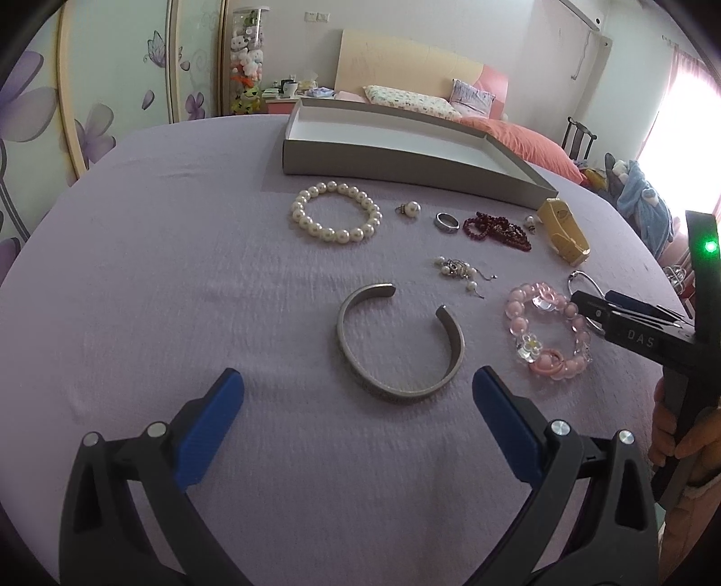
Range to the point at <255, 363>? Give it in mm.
121 mm
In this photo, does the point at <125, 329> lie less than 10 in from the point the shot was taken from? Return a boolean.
true
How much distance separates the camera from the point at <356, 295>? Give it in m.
0.147 m
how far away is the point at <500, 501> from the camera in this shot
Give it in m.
0.092 m
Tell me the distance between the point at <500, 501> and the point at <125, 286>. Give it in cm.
24.6 cm
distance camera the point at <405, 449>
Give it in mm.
107 mm
